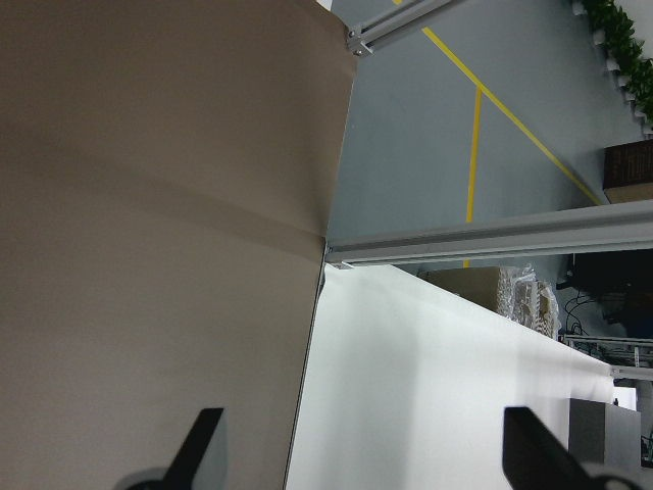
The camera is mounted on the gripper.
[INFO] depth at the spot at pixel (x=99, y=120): 44.2 cm
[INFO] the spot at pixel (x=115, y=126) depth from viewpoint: 45.2 cm
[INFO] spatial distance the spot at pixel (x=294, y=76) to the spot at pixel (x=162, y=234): 29.2 cm
